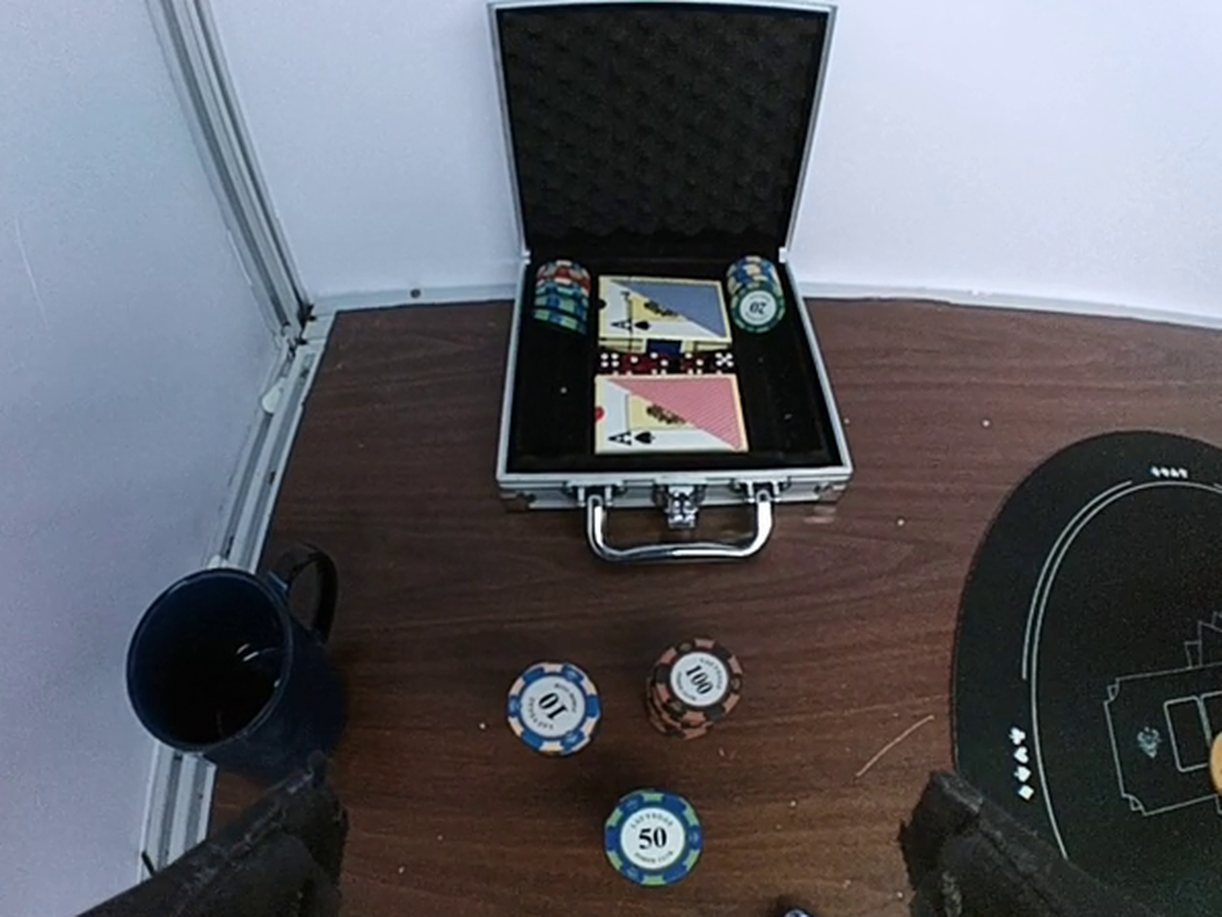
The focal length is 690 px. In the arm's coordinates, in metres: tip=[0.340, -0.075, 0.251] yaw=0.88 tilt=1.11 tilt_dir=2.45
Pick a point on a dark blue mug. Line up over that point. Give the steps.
Dark blue mug: pixel (230, 669)
Going straight down, the gripper lands at: (619, 901)
Offset right in the picture ≈ -0.212 m
Offset up in the picture ≈ 0.098 m
Picture right, in the arm's axes = (cos(yaw), sin(yaw)) = (cos(0.88), sin(0.88)) = (0.637, 0.771)
Picture up, in the arm's axes = (-sin(yaw), cos(yaw)) = (-0.771, 0.637)
Move = offset right * picture right + offset up * picture up = -0.212 * (0.637, 0.771) + 0.098 * (-0.771, 0.637) = (-0.211, -0.101) m
New position = tip + move = (0.340, -0.075) + (-0.211, -0.101) = (0.129, -0.176) m
Length of the move = sqrt((-0.211)^2 + (-0.101)^2) = 0.234 m
Lined up before the move (within 0.02 m)? 0.234 >= 0.02, so no
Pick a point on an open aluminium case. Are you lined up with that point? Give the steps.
Open aluminium case: pixel (665, 372)
Going straight down, the gripper lands at: (619, 901)
Offset right in the picture ≈ 0.027 m
Offset up in the picture ≈ 0.312 m
Picture right, in the arm's axes = (cos(yaw), sin(yaw)) = (cos(0.88), sin(0.88)) = (0.637, 0.771)
Picture up, in the arm's axes = (-sin(yaw), cos(yaw)) = (-0.771, 0.637)
Move = offset right * picture right + offset up * picture up = 0.027 * (0.637, 0.771) + 0.312 * (-0.771, 0.637) = (-0.223, 0.220) m
New position = tip + move = (0.340, -0.075) + (-0.223, 0.220) = (0.117, 0.145) m
Length of the move = sqrt((-0.223)^2 + 0.220^2) = 0.313 m
Lined up (within 0.02 m)? 0.313 >= 0.02, so no
